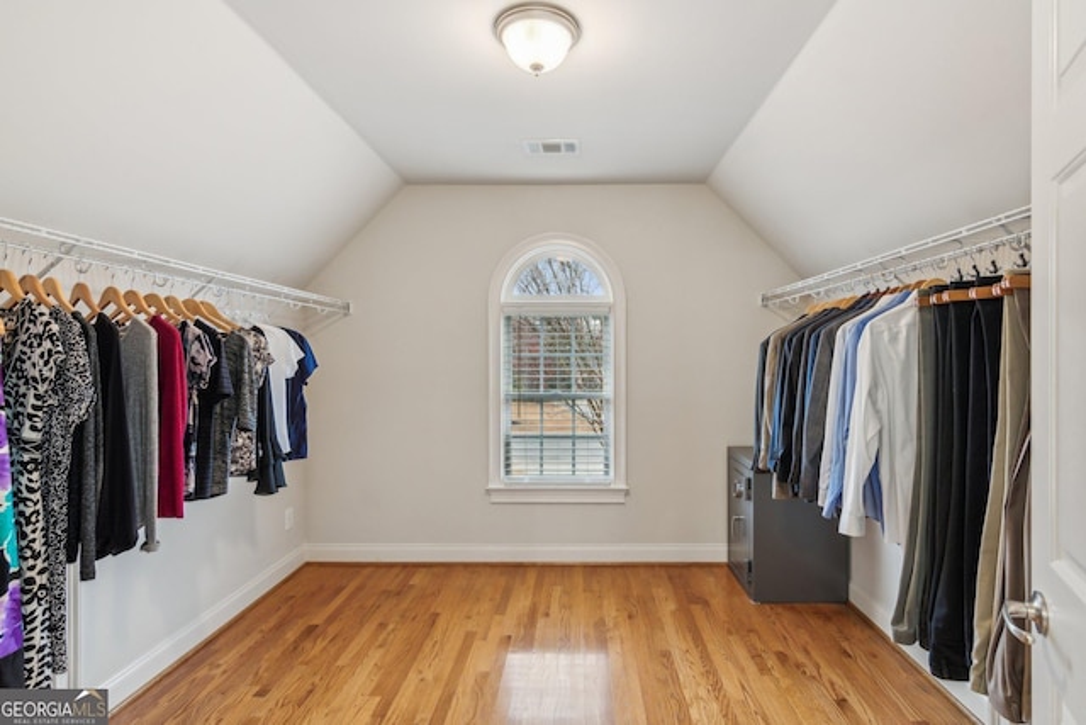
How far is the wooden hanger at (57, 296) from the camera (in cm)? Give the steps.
Edges: (48, 276), (67, 311)
Real span ≈ 13.1 cm
Span in the image = √((67 - 48)² + (311 - 276)²) = 40 px
Focal length ≈ 590 px
Depth = focal length × real span / span in the image = 590 × 13.1 / 40 = 193.2 cm
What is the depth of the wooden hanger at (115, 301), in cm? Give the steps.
Edges: (101, 292), (133, 316)
Real span ≈ 14.5 cm
Span in the image = √((133 - 101)² + (316 - 292)²) = 40 px
Depth = focal length × real span / span in the image = 590 × 14.5 / 40 = 213.9 cm
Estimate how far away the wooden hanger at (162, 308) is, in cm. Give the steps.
Edges: (142, 295), (180, 321)
Real span ≈ 18.1 cm
Span in the image = √((180 - 142)² + (321 - 295)²) = 46 px
Depth = focal length × real span / span in the image = 590 × 18.1 / 46 = 232.2 cm
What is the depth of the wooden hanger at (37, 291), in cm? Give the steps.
Edges: (30, 274), (48, 308)
Real span ≈ 11.8 cm
Span in the image = √((48 - 30)² + (308 - 274)²) = 38 px
Depth = focal length × real span / span in the image = 590 × 11.8 / 38 = 183.2 cm
